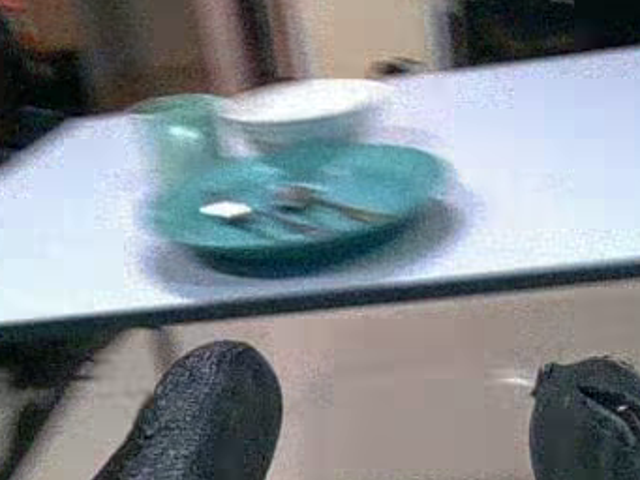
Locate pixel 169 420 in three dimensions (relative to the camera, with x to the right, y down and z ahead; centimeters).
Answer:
(-1.5, 1.8, 7.5)

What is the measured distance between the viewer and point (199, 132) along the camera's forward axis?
2.137 ft

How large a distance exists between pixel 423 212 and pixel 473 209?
3.6 cm

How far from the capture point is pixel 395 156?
602mm

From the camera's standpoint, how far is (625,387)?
80 millimetres

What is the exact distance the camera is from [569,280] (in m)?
0.445

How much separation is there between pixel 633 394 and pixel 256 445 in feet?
0.137

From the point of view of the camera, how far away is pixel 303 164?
63.8 cm

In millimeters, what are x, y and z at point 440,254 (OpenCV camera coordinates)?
(76, 10, 488)

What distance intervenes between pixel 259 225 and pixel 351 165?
3.98 inches

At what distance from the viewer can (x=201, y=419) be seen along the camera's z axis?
0.075m

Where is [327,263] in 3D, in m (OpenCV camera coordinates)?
(0.005, 0.016, 0.485)

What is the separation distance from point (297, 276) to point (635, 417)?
40.8 cm

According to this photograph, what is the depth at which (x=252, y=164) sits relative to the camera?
64.3cm

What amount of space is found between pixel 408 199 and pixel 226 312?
15.8cm

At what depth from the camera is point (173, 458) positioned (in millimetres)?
69

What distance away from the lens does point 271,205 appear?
59.1 centimetres
